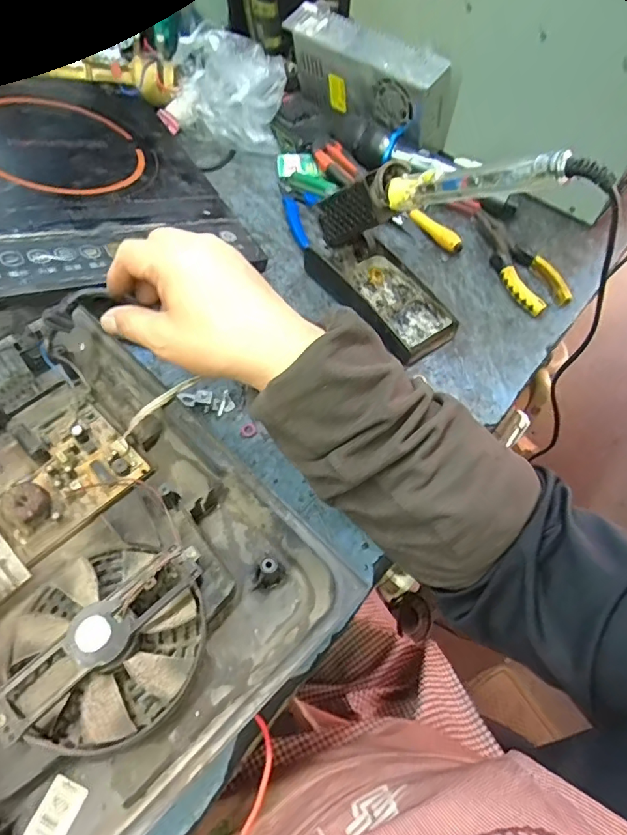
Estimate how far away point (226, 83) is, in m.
0.583
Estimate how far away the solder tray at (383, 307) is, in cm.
51.2
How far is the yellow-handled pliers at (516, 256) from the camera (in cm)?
55.8
